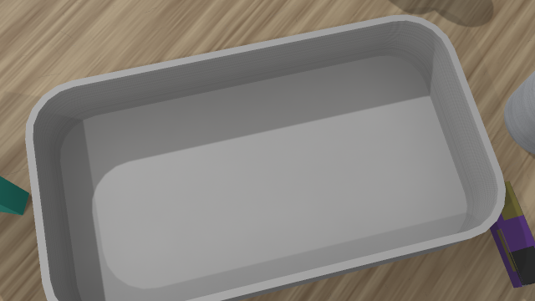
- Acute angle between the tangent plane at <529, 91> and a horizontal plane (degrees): 89°
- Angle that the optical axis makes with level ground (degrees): 72°
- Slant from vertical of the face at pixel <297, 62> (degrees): 0°
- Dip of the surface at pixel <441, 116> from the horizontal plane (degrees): 89°
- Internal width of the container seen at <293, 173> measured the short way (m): 0.13 metres
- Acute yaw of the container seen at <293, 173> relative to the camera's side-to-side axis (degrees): 14°
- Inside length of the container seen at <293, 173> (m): 0.24 metres
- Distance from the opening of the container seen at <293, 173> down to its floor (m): 0.04 metres
